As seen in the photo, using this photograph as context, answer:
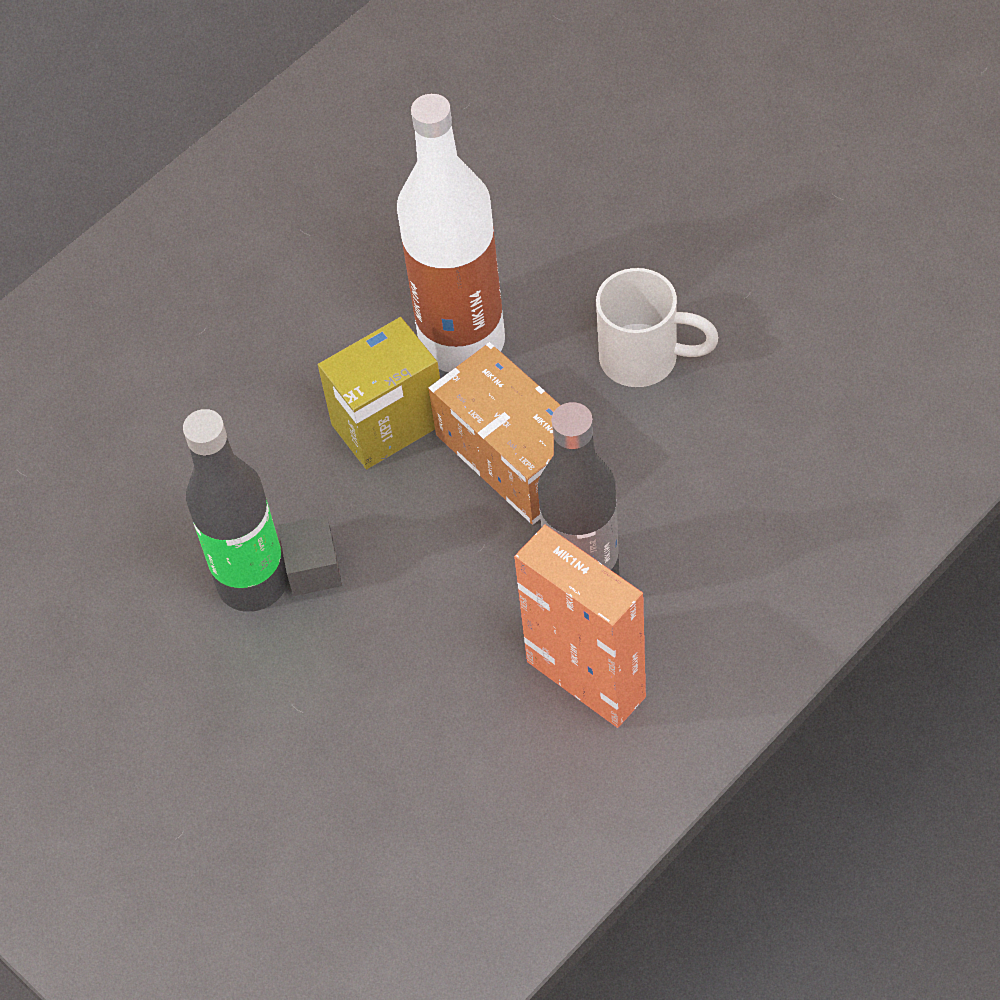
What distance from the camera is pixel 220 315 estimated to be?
6.710ft

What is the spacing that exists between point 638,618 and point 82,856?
1.553 ft

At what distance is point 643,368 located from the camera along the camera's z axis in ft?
6.402

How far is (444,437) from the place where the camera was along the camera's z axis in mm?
1948

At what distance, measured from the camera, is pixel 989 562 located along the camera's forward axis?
2584mm

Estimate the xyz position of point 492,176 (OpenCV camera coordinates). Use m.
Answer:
(-0.007, -0.298, 2.109)

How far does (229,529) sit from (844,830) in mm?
929

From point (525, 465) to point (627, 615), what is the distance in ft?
0.733

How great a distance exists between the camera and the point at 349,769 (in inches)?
70.93

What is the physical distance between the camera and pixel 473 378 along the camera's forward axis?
190.2 centimetres

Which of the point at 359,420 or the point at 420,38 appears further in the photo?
the point at 420,38

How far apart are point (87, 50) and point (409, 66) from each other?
40.75 inches

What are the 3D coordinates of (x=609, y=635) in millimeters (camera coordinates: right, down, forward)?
(80, 99, 1679)

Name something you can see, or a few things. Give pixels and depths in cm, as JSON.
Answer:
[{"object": "mug", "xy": [643, 328], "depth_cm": 200.2}, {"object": "bottle", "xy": [232, 518], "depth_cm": 176.3}]

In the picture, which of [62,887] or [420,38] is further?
[420,38]

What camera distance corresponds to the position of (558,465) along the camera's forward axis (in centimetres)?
171.9

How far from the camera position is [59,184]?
2.968 meters
